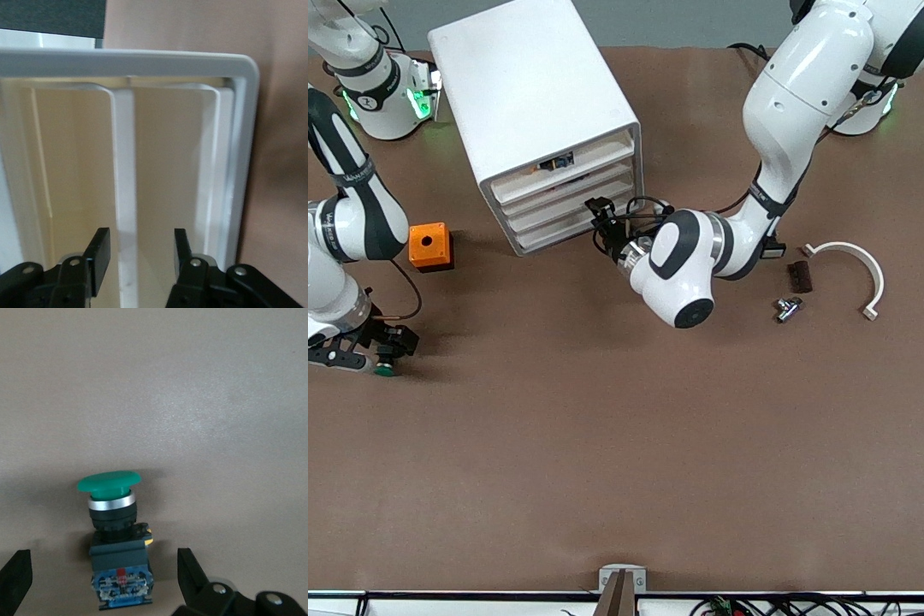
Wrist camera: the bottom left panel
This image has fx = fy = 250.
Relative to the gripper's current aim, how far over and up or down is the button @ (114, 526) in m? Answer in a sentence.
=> Relative to where the gripper currently aims, the button @ (114, 526) lies 0.007 m to the right and 0.027 m up.
